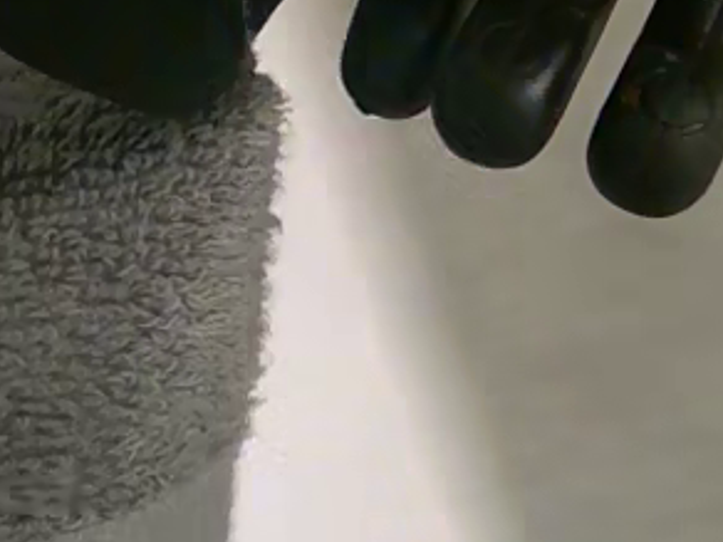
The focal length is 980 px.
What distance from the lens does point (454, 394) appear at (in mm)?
668

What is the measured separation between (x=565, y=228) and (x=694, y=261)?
0.08 metres

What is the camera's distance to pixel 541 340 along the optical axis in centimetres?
63.7

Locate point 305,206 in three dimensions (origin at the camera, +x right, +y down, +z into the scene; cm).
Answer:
(-3.3, -3.9, 57.8)

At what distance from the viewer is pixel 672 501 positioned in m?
0.63

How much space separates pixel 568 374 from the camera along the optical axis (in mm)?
637

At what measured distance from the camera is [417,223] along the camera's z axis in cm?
64.8

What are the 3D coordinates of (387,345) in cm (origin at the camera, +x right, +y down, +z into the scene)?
(1.6, 4.6, 62.4)

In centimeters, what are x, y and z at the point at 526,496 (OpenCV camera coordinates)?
(11.0, 15.0, 66.9)

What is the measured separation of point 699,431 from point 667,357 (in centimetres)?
5.1

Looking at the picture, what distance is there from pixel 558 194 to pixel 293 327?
0.626 ft

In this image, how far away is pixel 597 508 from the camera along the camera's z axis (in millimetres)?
652

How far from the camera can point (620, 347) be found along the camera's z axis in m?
0.62

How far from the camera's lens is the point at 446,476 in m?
0.65

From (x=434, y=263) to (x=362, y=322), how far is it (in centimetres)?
7.6

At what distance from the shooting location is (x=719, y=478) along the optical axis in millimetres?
618
